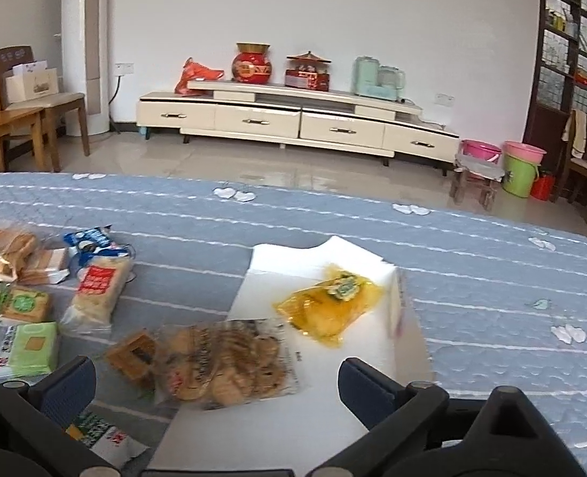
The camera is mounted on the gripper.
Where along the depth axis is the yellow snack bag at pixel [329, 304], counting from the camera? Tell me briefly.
0.295 metres, roughly.

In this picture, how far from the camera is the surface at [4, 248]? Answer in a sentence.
The surface at [4, 248] sits about 0.305 metres away.

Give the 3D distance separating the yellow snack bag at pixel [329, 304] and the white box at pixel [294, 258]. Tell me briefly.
Close to 0.092 metres.

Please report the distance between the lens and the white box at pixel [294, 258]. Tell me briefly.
0.378 metres from the camera.

